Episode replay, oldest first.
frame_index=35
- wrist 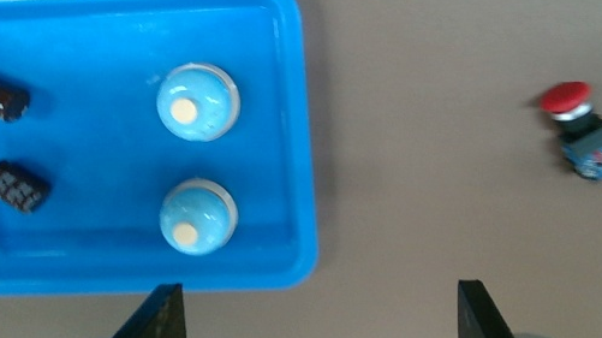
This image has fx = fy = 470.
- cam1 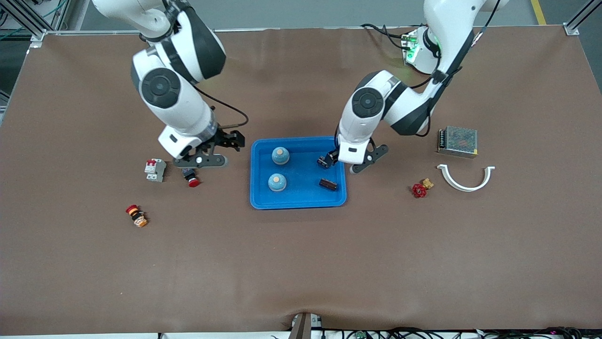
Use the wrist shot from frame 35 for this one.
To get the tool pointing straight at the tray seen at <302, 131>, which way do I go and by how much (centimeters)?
3 cm left; 3 cm up
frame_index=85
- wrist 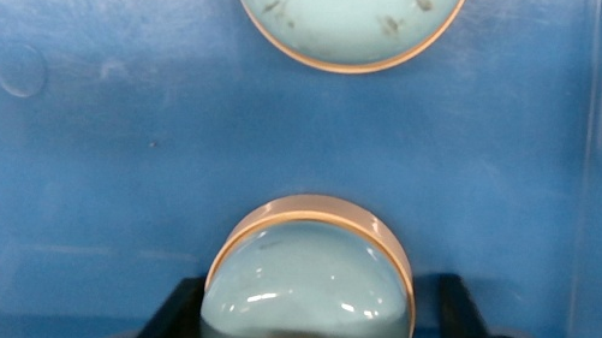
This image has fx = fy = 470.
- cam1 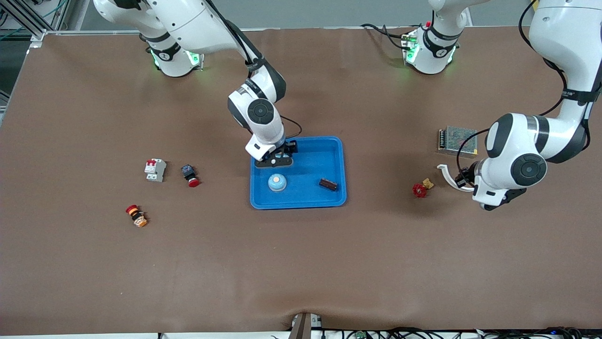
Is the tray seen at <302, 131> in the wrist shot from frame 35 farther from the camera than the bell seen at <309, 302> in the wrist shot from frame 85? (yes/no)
Yes
